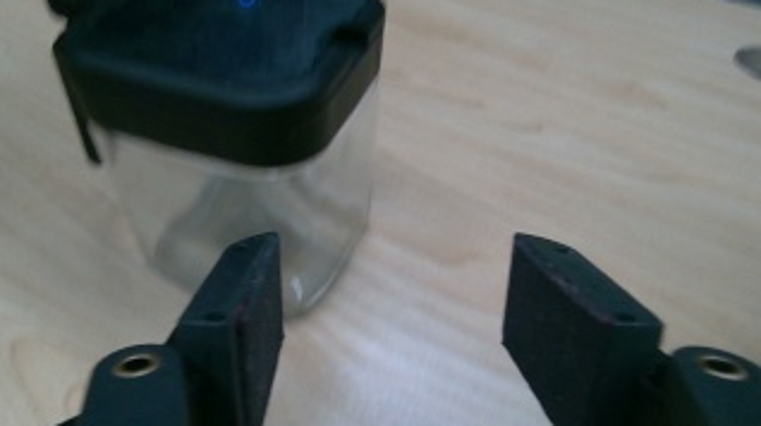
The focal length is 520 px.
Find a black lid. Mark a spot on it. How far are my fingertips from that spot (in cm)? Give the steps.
Where the fingertips would meet: pixel (394, 286), depth ≈ 11.2 cm
Black lid: pixel (218, 61), depth ≈ 12.3 cm
Ahead = object depth − fingertip depth = 12.3 − 11.2 = 1.1 cm
Right of the fingertips ≈ -4.1 cm
Down from the fingertips ≈ -5.3 cm
Distance = √(ahead² + right² + down²) = √(1.1² + (-4.1)² + (-5.3)²) = 6.8 cm
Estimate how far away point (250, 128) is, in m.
0.117
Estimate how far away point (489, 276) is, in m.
0.194
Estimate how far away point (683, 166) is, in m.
0.241
